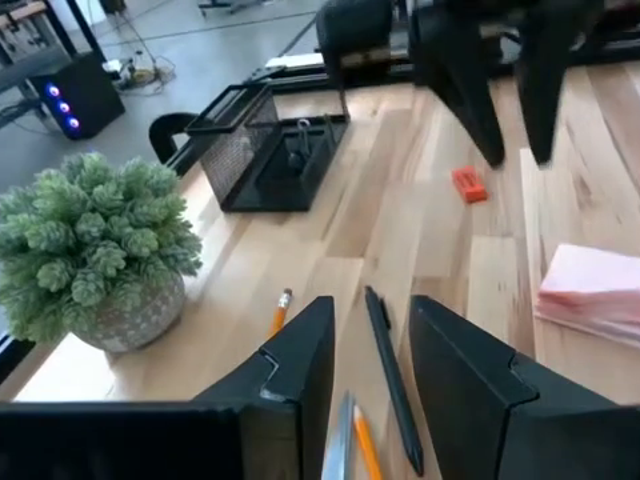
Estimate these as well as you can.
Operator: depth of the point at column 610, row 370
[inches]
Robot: 9.9 in
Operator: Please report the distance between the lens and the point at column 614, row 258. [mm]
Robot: 297 mm
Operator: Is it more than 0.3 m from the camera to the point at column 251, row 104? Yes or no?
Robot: yes
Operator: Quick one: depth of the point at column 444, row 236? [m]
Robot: 0.374 m
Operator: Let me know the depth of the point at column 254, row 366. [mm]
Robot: 69 mm
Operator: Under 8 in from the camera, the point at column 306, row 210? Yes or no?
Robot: no
